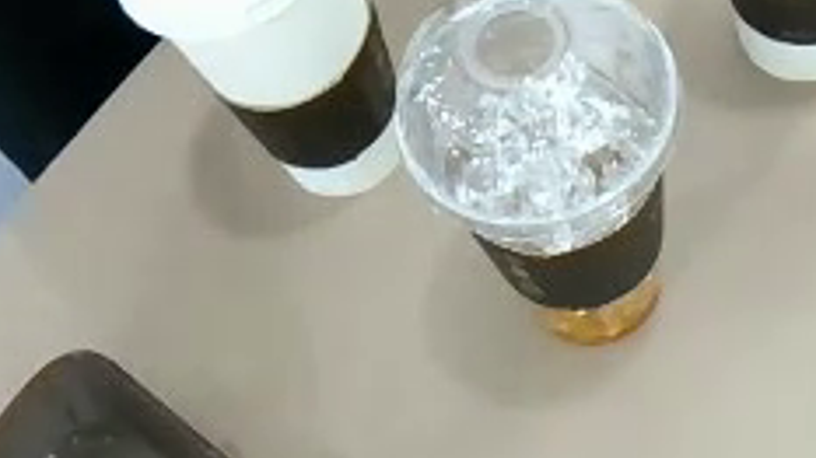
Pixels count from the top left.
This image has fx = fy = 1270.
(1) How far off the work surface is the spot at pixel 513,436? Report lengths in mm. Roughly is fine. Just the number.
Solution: 0
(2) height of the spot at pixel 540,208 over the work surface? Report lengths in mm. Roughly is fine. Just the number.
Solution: 146
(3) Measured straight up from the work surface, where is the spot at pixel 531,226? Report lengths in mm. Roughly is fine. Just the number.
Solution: 144
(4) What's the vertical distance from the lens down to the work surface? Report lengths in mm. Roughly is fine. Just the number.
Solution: 489
